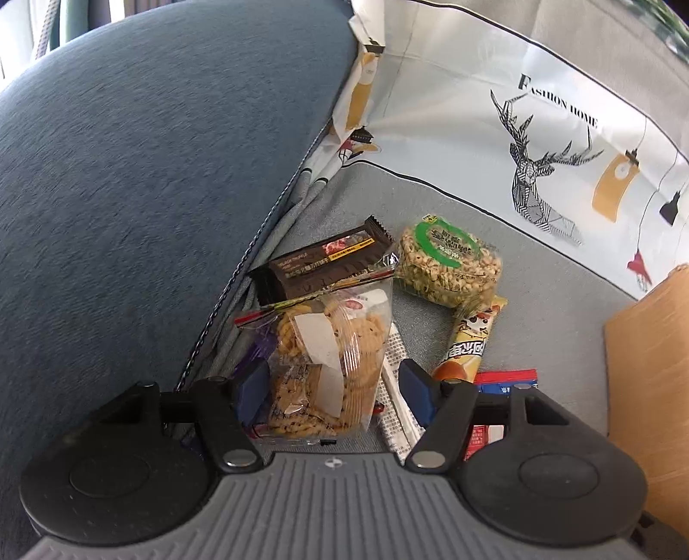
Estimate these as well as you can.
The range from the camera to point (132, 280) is 0.090 m.
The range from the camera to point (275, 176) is 0.204 m.
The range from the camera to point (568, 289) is 0.285 m.
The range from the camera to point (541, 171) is 0.359 m.
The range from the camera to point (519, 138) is 0.335 m.
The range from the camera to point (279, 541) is 0.040 m.
